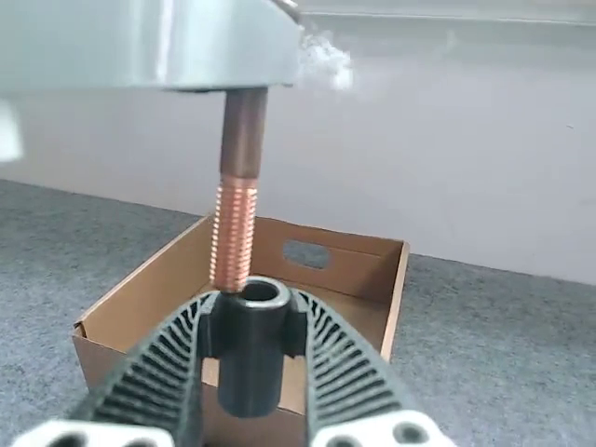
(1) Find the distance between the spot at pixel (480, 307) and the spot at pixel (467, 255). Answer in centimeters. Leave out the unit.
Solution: 8.0
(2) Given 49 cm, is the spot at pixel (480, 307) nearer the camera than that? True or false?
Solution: true
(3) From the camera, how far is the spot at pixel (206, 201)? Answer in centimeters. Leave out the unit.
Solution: 52.5
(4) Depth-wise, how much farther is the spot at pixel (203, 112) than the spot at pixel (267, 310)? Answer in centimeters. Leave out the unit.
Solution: 37.0
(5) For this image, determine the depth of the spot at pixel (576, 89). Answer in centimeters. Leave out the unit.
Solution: 35.1
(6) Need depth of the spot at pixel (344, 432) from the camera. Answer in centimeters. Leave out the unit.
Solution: 7.1
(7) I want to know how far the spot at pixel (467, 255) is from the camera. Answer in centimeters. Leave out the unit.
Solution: 43.7
